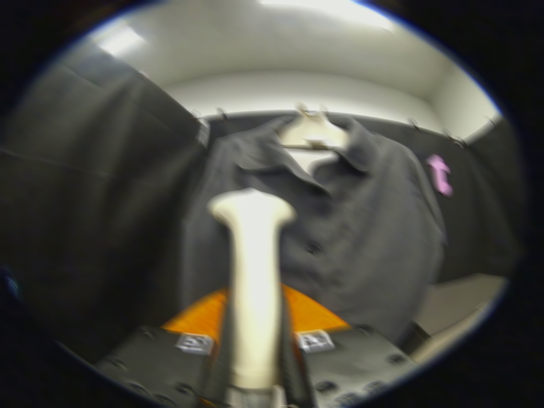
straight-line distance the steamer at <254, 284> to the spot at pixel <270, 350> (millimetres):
52
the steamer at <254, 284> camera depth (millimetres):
109
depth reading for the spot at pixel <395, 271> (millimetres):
229
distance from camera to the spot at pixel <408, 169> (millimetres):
285
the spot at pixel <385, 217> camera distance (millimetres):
266
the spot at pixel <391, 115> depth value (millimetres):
1295
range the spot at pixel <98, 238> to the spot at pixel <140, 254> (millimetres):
278
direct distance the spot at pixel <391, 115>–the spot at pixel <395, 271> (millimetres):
1811
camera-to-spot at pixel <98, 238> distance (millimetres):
456
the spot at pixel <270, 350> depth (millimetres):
71
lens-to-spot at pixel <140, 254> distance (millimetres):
697
